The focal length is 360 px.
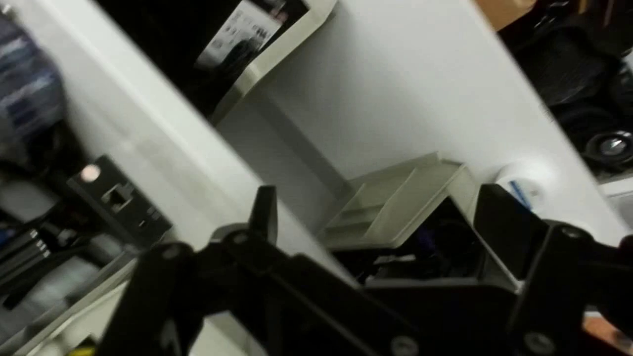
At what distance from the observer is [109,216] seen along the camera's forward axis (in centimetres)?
28.1

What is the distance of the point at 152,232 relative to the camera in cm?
29.8

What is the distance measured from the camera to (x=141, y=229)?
11.56 inches

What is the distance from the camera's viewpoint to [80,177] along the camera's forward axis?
274 millimetres

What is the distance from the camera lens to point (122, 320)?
7.9cm

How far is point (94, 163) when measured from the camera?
281 millimetres
